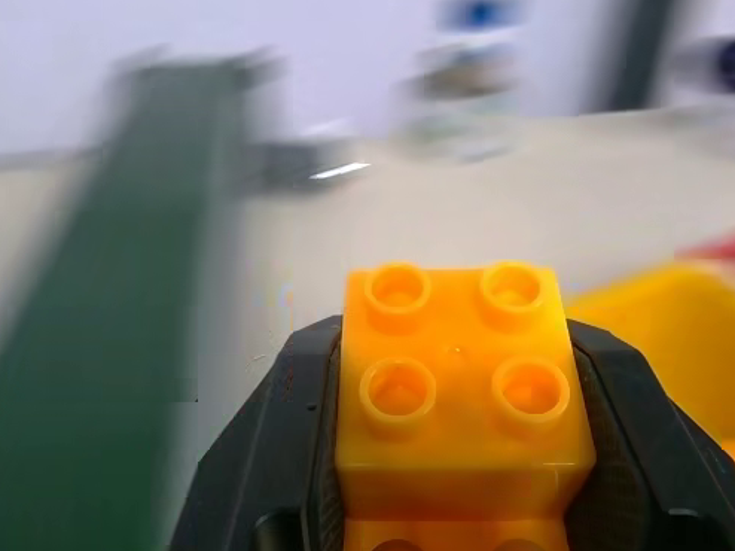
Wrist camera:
(1) Figure out whether the yellow-orange block at pixel (459, 378) or the surface at (304, 172) is nearer the camera.
Solution: For the surface at (304, 172) versus the yellow-orange block at pixel (459, 378), closer to the camera is the yellow-orange block at pixel (459, 378).
(2) How do the surface at (356, 365) and the surface at (78, 227) compare, which is closer to the camera?
Solution: Between the surface at (356, 365) and the surface at (78, 227), the one more in the foreground is the surface at (356, 365).
(3) depth of the surface at (509, 428)
In metres, please.
Solution: The surface at (509, 428) lies at roughly 0.07 m from the camera.
(4) How far into the scene is the surface at (576, 466), counting from the camera (metres)?
Solution: By my estimate, the surface at (576, 466) is 0.07 m from the camera.
(5) Q: distance between the yellow-orange block at pixel (459, 378) and the surface at (304, 172) (metres)?
Solution: Straight-line distance, the yellow-orange block at pixel (459, 378) to the surface at (304, 172): 0.41 m.
(6) depth from camera for the surface at (549, 502)
In metres, please.
Solution: Looking through the camera, the surface at (549, 502) is about 0.07 m away.
